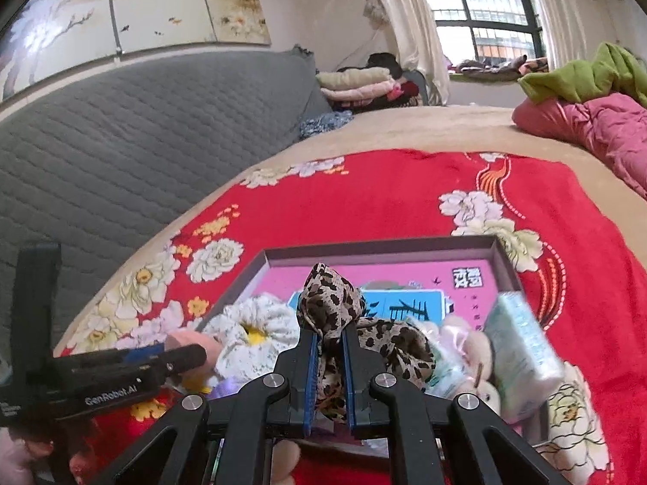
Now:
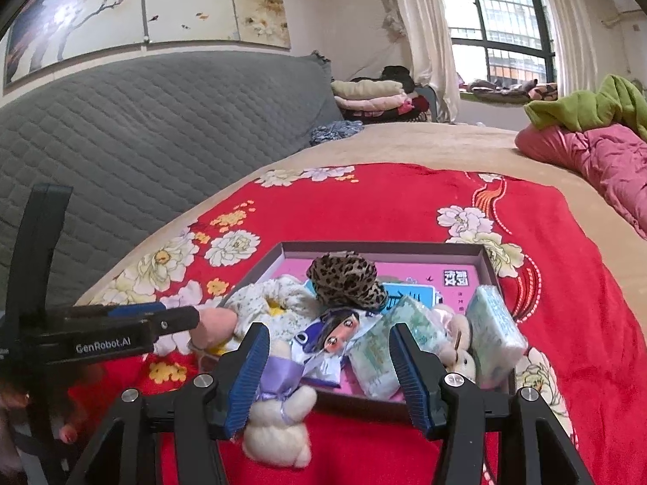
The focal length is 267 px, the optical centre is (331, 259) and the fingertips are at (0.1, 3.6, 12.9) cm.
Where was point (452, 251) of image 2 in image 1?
[461, 245]
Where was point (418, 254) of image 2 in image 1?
[421, 252]
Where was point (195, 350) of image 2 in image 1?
[173, 386]
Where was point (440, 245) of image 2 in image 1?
[447, 239]
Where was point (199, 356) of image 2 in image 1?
[177, 392]
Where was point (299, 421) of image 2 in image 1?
[284, 477]
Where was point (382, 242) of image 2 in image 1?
[379, 241]
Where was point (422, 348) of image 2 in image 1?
[431, 391]
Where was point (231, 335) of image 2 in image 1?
[211, 371]
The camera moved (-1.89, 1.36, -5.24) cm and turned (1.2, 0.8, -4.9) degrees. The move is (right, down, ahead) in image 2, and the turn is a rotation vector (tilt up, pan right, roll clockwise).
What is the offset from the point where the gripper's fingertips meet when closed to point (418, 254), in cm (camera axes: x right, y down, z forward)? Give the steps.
Same point in image 1: (421, 252)
Lens distortion: small
With the camera's turn undone = (421, 252) rotated by (-1.2, -0.8, 4.9) degrees = (417, 265)
Shift in y = 265 - 254 = 11 px
Pixels from centre = 265 - 259 = 6 px
Depth = (focal length * move down - pixels from centre * move ahead) / shift = (267 * 1.36 - 6 * (-5.24)) / 11 = (363.12 - (-31.44)) / 11 = 394.56 / 11 = 35.9 cm
Right of the camera ≈ 12.1 cm
Down from the camera ≈ -0.7 cm
From the fingertips = (right, down, depth) - fingertips = (12.1, -0.7, 35.9) - (0.1, 3.6, 12.9) = (12.0, -4.3, 23.0) cm
Between the fingers? no
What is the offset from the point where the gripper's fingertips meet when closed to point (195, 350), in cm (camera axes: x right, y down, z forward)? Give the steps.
Same point in image 1: (173, 386)
Lens distortion: too large to triangulate
Estimated depth ≈ 23.3 cm
Right of the camera ≈ -13.7 cm
Down from the camera ≈ 9.3 cm
From the fingertips = (right, down, depth) - fingertips = (-13.7, 9.3, 23.3) - (0.1, 3.6, 12.9) = (-13.8, 5.7, 10.4) cm
Between the fingers? no
